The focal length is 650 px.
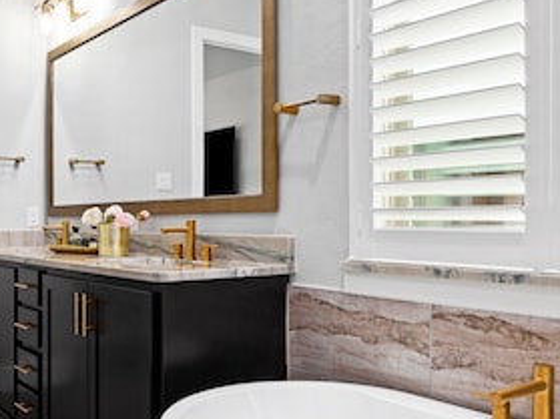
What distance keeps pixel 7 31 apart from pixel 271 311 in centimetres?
252

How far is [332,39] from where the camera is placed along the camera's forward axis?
215 centimetres

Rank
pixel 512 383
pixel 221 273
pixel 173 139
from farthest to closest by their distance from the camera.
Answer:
1. pixel 173 139
2. pixel 221 273
3. pixel 512 383

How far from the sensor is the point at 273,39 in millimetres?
2325

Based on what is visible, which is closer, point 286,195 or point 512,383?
point 512,383

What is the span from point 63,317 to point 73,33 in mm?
1858

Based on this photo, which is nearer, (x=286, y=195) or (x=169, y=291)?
(x=169, y=291)

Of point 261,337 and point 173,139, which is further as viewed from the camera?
point 173,139

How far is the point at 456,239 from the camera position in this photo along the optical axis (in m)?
1.85

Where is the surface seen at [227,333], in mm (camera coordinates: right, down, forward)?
(-170, 397, 2045)

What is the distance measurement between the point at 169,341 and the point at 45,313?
83cm

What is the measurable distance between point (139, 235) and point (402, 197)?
137 cm

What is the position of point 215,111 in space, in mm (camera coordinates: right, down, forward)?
(-258, -377, 2544)

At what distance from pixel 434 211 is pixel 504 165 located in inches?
8.8

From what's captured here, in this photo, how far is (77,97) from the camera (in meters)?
3.44

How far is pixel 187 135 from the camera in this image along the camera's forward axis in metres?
2.68

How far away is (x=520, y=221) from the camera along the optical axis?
1.72 metres

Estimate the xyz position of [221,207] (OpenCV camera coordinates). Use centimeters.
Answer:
(-23, 0, 251)

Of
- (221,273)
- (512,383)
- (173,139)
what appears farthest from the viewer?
(173,139)

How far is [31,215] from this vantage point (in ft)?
12.0

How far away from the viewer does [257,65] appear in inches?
93.5

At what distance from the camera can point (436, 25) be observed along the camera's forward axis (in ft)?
6.22

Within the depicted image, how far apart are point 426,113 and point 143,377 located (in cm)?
111
